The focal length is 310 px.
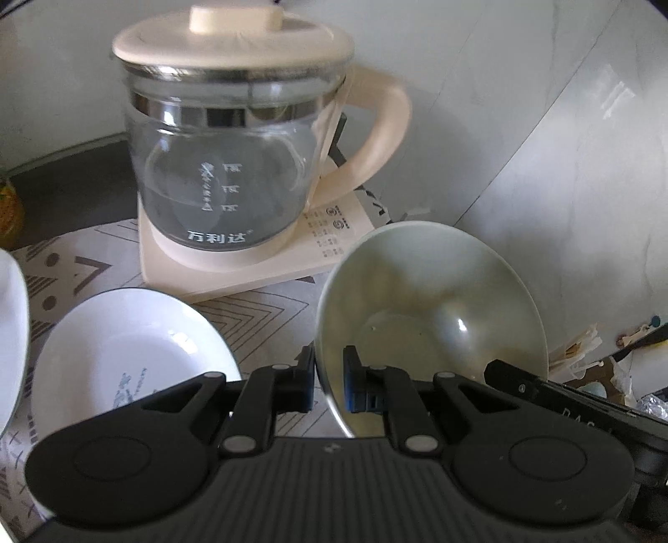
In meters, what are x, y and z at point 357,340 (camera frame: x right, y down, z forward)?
(0.017, 0.038, 0.197)

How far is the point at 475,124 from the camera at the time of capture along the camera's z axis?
53.4 centimetres

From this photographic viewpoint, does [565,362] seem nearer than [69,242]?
No

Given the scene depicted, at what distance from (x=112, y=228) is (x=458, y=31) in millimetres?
516

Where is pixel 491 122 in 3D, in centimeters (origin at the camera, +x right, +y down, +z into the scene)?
(34.4, -34.0, 54.1)

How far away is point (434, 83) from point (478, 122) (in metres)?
0.186

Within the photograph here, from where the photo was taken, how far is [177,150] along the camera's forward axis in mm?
152

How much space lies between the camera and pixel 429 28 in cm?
30.3

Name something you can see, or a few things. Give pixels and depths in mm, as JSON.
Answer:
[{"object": "green bowl", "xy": [430, 305], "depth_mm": 212}]

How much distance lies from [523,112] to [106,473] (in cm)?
81.8

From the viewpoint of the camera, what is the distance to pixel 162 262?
0.239m

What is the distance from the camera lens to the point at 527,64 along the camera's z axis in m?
0.399

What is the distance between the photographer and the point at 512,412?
0.065 meters

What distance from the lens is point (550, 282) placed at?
2.280ft

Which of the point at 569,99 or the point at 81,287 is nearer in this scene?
the point at 81,287

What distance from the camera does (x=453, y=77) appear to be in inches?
15.80

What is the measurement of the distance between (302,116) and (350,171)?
0.365 ft

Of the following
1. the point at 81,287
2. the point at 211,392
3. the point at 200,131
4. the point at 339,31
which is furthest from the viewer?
the point at 81,287
